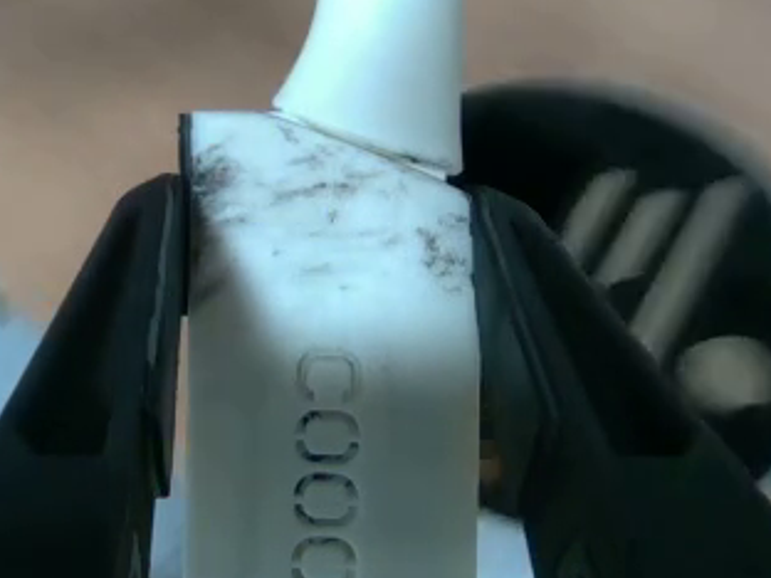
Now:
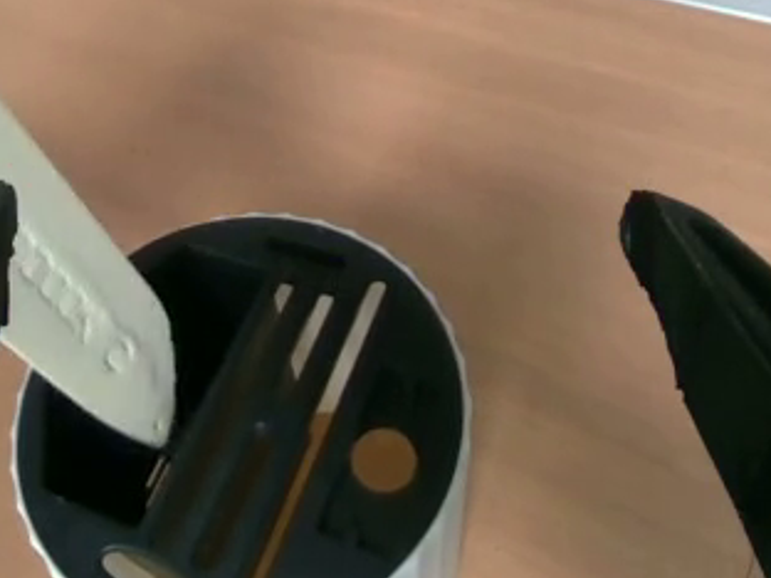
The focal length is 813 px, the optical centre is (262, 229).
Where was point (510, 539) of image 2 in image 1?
hidden
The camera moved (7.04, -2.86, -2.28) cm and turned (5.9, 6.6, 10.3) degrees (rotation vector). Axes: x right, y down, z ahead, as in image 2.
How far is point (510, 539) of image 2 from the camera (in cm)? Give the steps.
Match in image 1: hidden, so can't triangulate
Depth by eye ≈ 39.4 cm
